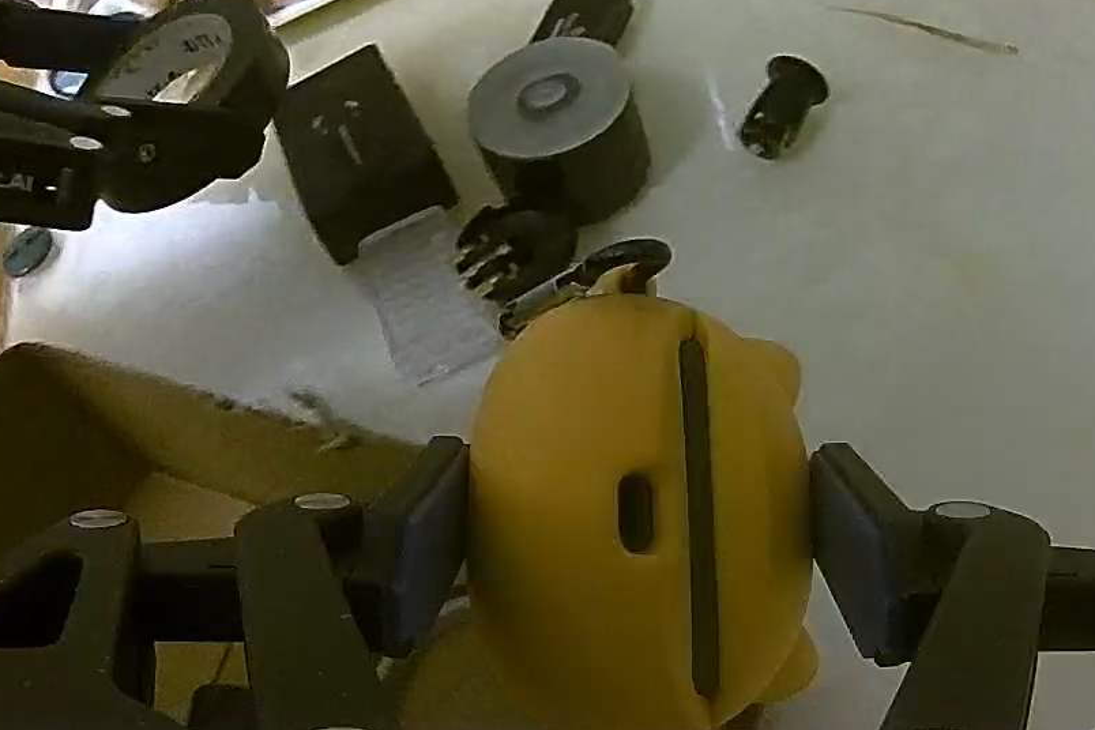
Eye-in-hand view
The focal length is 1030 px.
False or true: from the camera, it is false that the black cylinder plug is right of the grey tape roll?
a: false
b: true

a

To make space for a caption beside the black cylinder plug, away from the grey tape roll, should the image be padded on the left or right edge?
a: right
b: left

a

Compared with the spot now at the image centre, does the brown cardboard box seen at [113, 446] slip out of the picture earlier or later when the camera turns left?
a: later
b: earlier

a

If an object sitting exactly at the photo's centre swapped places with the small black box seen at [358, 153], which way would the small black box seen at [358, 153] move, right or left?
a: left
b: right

b

